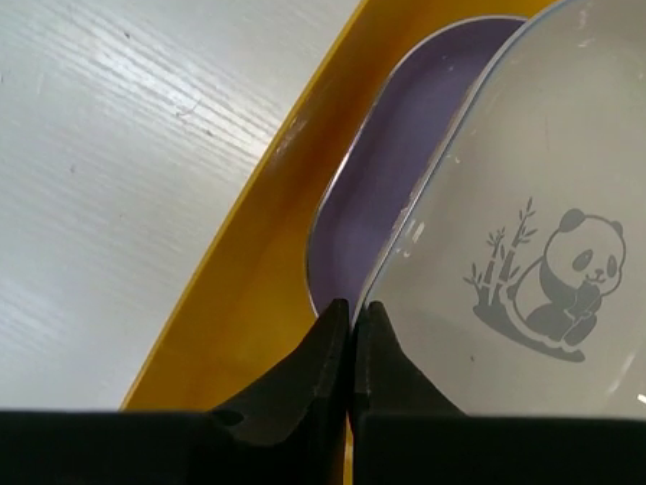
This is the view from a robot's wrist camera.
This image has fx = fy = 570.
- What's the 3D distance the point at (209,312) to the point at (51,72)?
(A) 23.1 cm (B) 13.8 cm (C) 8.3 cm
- (B)
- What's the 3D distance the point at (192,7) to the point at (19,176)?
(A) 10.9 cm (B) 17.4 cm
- (A)
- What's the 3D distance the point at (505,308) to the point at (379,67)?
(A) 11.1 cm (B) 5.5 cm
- (A)
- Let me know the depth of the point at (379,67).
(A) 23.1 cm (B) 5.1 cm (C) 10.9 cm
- (A)
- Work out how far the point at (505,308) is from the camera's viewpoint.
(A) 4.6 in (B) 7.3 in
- (B)
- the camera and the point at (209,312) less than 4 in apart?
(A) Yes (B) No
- (B)
